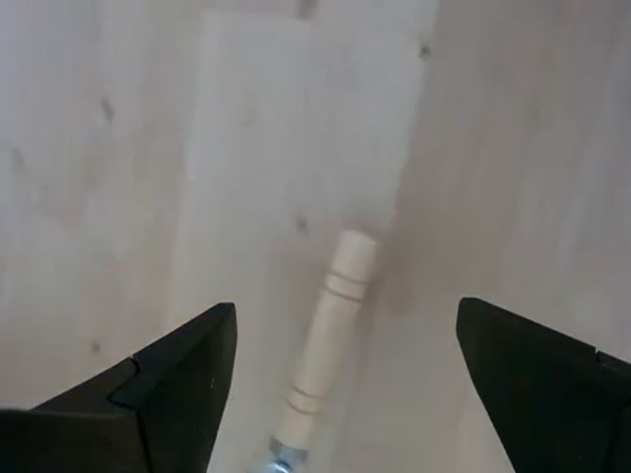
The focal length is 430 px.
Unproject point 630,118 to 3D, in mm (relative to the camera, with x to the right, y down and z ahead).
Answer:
(119, -44, 163)

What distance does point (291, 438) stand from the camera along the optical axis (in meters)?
0.191

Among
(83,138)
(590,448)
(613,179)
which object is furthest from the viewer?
(83,138)

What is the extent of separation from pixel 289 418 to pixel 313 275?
6.7cm

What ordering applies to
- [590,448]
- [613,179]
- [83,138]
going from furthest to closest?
[83,138], [613,179], [590,448]

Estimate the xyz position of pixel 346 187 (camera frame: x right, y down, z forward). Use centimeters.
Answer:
(1.3, -2.0, 17.7)

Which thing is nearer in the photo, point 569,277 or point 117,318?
point 569,277

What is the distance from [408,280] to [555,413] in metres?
0.107

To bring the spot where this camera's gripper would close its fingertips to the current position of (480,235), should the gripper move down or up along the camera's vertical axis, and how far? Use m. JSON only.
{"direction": "up", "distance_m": 0.020}

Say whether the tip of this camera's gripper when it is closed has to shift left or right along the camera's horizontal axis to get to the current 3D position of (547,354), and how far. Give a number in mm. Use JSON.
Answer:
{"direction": "right", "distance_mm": 33}

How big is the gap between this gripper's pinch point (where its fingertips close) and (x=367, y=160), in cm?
8.4

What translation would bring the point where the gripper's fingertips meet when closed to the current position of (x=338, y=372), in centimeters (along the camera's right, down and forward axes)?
(0.3, 4.0, 7.7)

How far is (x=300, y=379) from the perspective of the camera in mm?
187

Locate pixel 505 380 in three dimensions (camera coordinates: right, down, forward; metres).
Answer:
(0.038, 0.029, 0.086)

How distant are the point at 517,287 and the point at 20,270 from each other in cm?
22.5

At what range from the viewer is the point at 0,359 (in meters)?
0.206

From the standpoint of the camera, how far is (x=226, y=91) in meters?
0.179

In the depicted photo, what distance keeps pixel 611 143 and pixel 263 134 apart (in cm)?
13.6

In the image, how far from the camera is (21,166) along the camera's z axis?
0.634 ft

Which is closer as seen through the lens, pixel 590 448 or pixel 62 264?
pixel 590 448

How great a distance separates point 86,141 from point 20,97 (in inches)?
1.48

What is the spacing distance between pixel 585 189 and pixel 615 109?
1.24 inches

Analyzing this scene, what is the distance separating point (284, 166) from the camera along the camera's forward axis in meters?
0.179

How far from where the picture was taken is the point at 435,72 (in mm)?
168

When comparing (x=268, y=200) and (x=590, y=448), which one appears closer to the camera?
(x=590, y=448)

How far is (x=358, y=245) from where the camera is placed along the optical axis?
17.4cm

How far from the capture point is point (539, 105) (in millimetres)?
166
